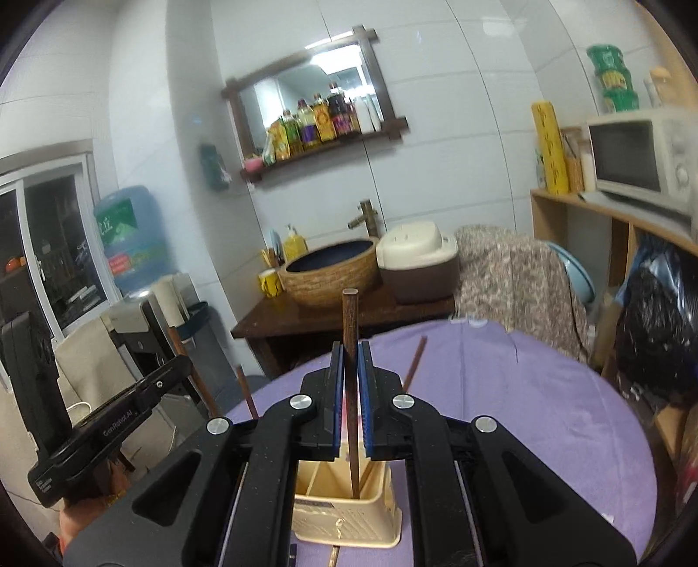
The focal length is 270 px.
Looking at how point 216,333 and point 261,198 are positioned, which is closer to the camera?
point 216,333

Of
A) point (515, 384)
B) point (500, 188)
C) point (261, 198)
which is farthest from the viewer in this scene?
point (261, 198)

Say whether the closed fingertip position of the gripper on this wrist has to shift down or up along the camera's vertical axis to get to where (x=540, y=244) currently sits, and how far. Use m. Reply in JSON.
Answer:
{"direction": "up", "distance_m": 0.145}

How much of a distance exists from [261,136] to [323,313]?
0.89 meters

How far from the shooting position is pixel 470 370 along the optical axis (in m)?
0.43

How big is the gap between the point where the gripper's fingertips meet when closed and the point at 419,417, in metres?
0.06

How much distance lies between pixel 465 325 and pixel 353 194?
2.558ft

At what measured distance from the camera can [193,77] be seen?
2.568ft

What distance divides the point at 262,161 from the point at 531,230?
1.25 m

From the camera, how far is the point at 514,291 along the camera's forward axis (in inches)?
25.51

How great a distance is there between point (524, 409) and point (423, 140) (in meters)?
1.02

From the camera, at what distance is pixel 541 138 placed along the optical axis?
0.71 metres

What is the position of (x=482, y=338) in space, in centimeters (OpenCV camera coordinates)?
(27.0, 11.5, 49.0)

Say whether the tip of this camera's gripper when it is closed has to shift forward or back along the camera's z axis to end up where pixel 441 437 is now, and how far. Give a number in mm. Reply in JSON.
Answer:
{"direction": "back", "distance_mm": 71}

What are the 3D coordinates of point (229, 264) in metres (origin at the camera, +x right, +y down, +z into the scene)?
(-0.482, -0.067, 1.002)

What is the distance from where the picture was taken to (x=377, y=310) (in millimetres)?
786

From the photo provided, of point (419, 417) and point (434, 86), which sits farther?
point (434, 86)

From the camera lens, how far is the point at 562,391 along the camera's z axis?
0.30 meters

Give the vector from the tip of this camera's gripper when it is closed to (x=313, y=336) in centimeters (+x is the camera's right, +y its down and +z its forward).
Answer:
(-17.3, 22.4, 112.9)

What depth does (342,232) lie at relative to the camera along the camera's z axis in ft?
3.91

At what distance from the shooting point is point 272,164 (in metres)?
1.04

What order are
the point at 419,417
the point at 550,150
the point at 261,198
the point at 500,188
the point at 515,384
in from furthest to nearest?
the point at 261,198, the point at 500,188, the point at 550,150, the point at 515,384, the point at 419,417

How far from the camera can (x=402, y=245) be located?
68.4cm

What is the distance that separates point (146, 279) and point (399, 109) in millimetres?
1210

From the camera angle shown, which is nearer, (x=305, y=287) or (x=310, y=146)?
(x=305, y=287)

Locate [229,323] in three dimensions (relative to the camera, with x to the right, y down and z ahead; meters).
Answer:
(-0.487, 0.171, 1.003)

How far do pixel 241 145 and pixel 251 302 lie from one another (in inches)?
29.76
